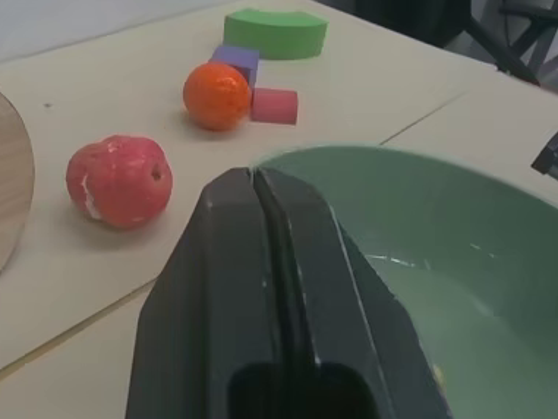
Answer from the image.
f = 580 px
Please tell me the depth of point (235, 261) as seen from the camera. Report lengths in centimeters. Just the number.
6.7
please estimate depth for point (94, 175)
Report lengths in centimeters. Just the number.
39.2
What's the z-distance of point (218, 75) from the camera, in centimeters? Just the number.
52.4
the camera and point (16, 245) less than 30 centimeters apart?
no
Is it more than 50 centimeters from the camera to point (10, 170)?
no
